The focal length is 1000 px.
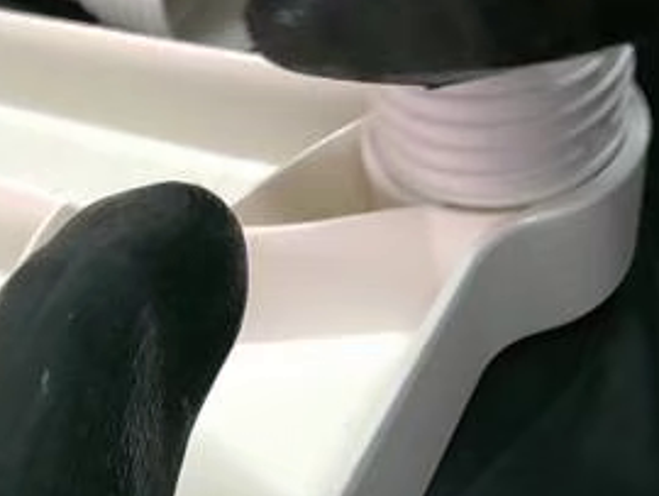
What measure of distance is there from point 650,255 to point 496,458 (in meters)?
0.056

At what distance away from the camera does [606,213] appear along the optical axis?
17.7 centimetres

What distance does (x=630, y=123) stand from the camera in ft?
0.582

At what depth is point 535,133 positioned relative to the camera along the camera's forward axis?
0.163m

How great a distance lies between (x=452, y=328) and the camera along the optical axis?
167mm

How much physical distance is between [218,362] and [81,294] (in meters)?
0.023

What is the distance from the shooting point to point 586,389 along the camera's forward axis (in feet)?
0.605

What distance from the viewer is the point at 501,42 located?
12.1 centimetres

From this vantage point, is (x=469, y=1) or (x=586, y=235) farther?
(x=586, y=235)

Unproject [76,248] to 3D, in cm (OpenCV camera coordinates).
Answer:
(-2.0, 0.0, 8.2)

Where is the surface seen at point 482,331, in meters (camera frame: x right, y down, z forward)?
(0.028, 0.015, 0.181)

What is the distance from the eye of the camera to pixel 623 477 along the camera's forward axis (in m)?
0.171

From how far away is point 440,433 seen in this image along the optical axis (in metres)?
0.174

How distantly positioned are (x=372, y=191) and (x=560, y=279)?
0.129 feet

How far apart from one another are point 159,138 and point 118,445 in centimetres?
18.4

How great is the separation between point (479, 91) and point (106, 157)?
121mm

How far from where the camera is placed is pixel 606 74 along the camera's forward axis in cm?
16.2

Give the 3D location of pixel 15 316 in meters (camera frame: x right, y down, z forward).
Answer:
(-0.022, 0.005, 0.073)

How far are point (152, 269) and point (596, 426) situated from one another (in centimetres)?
11.9

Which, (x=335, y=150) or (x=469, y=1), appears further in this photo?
(x=335, y=150)
